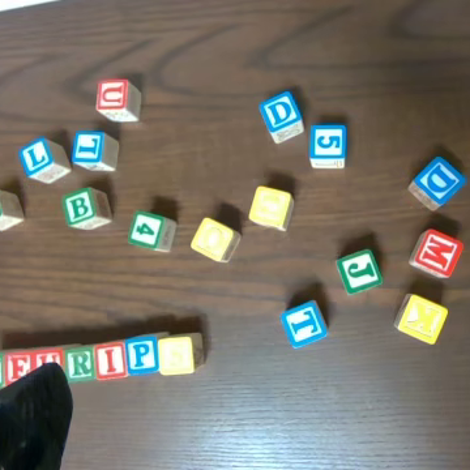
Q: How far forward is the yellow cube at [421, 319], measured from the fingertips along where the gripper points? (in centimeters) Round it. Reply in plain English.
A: 20 centimeters.
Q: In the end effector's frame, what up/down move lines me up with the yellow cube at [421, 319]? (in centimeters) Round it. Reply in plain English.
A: In the end effector's frame, the vertical correction needed to align with the yellow cube at [421, 319] is 13 centimeters down.
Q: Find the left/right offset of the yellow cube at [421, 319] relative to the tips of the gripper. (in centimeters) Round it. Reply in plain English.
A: Roughly 12 centimeters right for the yellow cube at [421, 319].
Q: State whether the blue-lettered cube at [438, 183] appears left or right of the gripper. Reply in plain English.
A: Right.
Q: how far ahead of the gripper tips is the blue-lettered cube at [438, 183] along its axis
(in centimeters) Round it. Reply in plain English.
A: Looks like 26 centimeters.
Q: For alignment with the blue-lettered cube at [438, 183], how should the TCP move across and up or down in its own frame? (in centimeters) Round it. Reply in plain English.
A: The in-plane displacement from the gripper axis to the blue-lettered cube at [438, 183] amounts to 13 centimeters right and 3 centimeters down.
